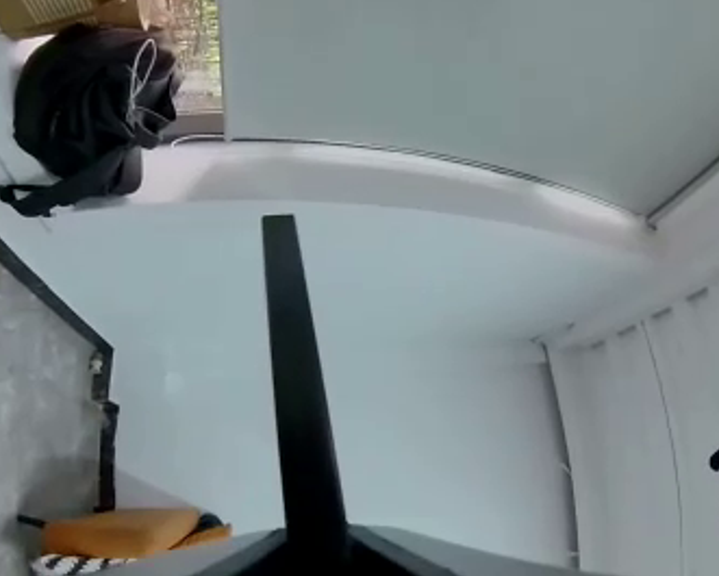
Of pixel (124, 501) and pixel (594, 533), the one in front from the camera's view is pixel (124, 501).
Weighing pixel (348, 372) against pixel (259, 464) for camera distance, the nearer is pixel (259, 464).
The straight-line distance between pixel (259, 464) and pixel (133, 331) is 0.9 m.
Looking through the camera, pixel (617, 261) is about 1.2 m away.
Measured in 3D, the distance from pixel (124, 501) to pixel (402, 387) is 1.5 m.
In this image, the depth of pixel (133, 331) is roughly 1.3 m.
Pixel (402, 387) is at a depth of 1.7 m.
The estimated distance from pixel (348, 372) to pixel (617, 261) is 1.3 m.
